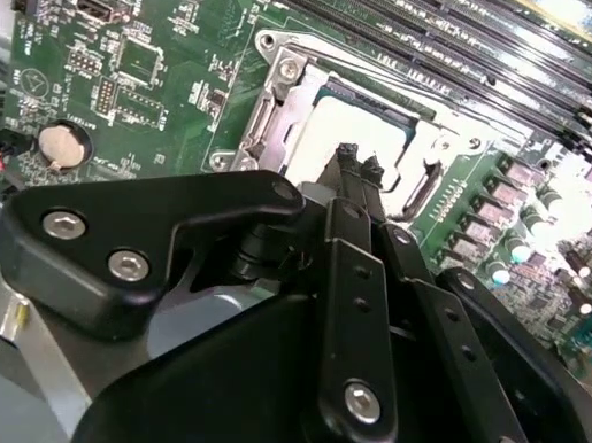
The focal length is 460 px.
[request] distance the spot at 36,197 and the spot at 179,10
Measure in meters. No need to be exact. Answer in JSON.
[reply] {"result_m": 0.13}
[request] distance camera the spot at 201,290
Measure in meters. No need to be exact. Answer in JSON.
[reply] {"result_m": 0.10}
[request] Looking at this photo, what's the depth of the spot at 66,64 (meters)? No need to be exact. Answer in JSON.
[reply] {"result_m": 0.19}
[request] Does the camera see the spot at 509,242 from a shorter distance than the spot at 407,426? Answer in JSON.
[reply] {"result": false}
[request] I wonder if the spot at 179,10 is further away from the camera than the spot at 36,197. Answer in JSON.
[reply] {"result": true}
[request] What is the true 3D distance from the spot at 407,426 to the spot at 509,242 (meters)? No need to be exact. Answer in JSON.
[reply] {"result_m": 0.16}
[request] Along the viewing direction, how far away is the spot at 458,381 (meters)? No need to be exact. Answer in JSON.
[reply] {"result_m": 0.07}
